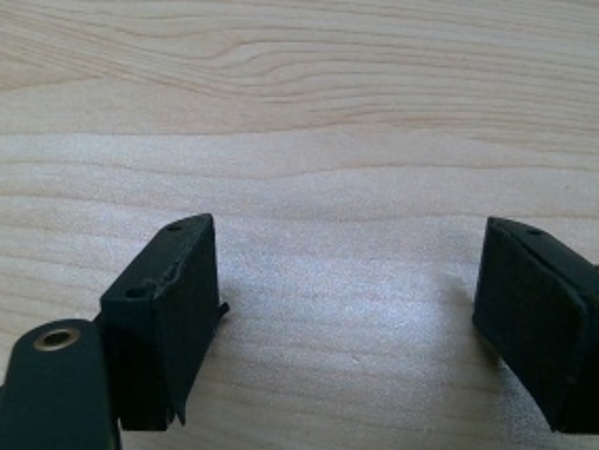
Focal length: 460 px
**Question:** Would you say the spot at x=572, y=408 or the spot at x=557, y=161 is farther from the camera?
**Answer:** The spot at x=557, y=161.

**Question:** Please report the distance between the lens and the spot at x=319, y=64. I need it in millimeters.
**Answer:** 147 mm.

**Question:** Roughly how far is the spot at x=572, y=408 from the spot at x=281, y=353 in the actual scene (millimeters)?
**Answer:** 56 mm.

